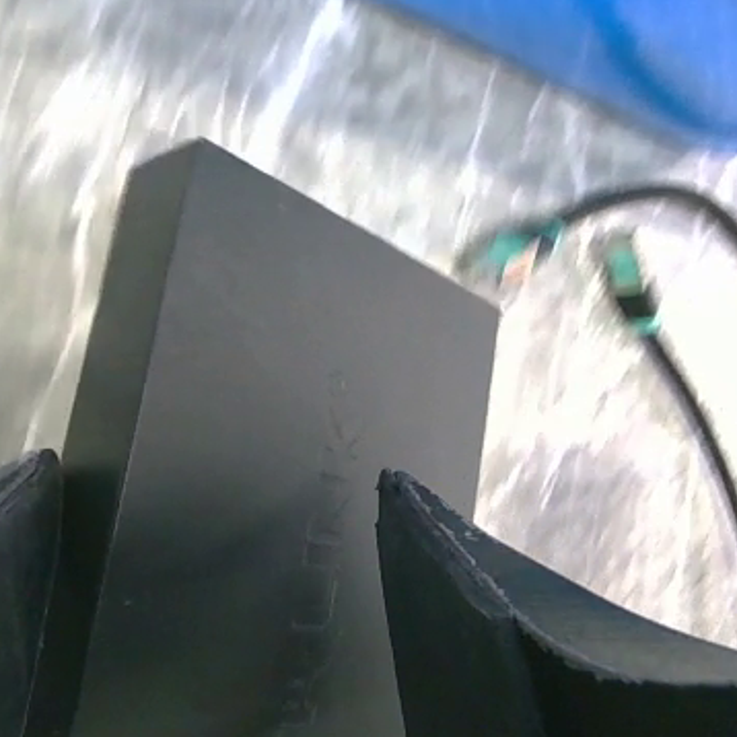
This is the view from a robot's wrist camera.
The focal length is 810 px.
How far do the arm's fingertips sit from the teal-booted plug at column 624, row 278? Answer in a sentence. The teal-booted plug at column 624, row 278 sits 21.4 cm from the gripper's fingertips.
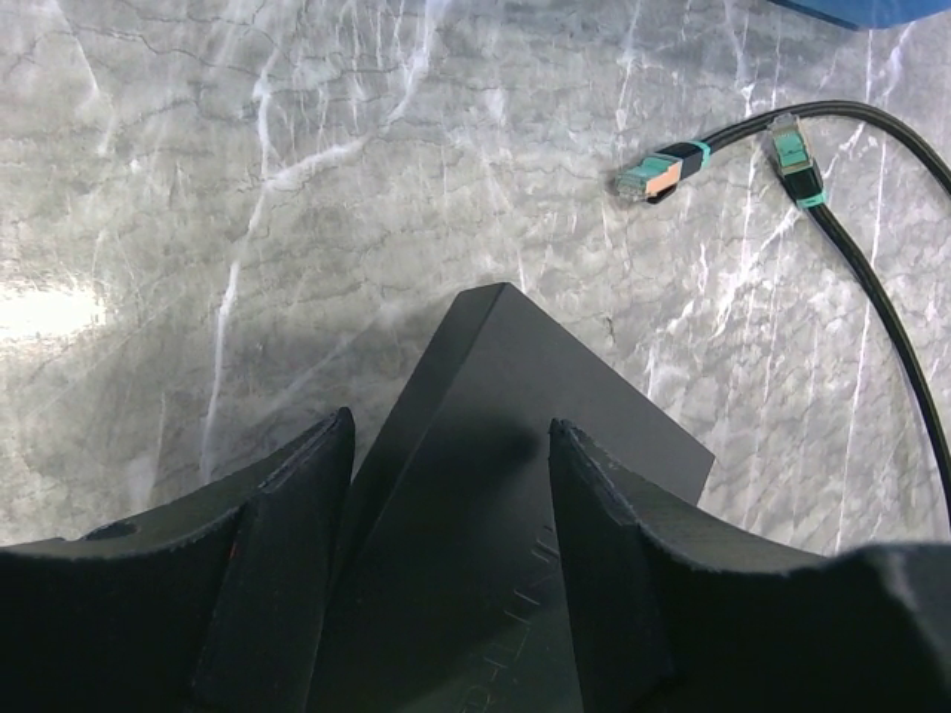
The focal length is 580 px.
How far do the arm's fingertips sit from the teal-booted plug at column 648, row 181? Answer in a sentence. The teal-booted plug at column 648, row 181 sits 11.3 cm from the gripper's fingertips.
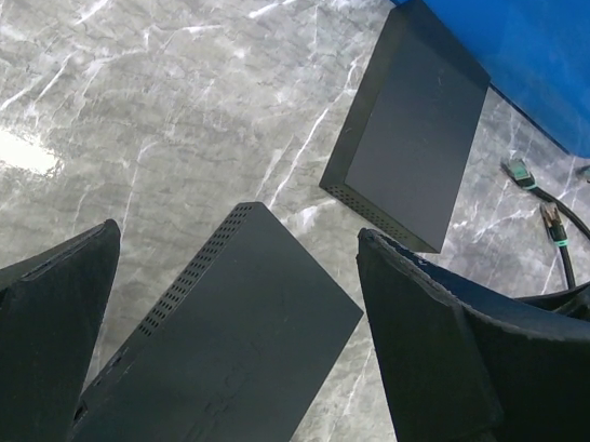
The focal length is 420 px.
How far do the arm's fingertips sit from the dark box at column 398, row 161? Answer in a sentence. The dark box at column 398, row 161 sits 16.9 cm from the gripper's fingertips.
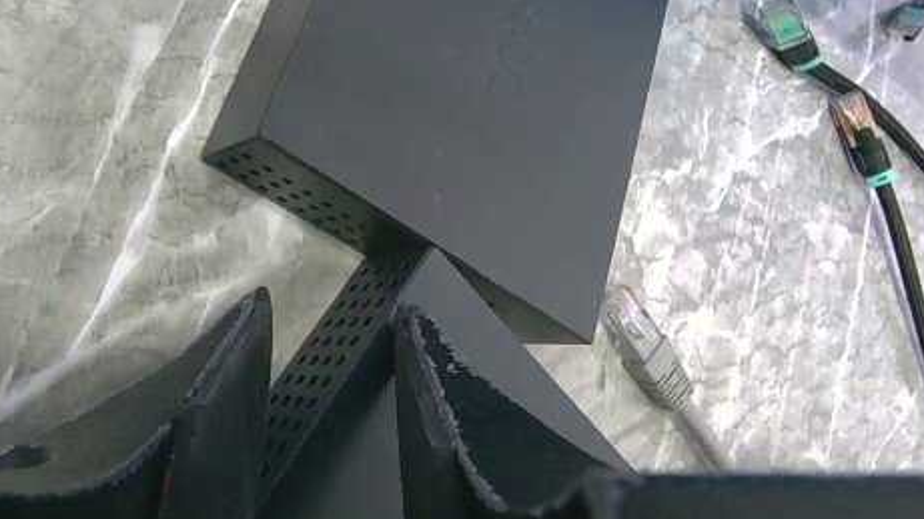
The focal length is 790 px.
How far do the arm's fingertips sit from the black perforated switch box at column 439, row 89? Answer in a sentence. The black perforated switch box at column 439, row 89 sits 5.6 cm from the gripper's fingertips.
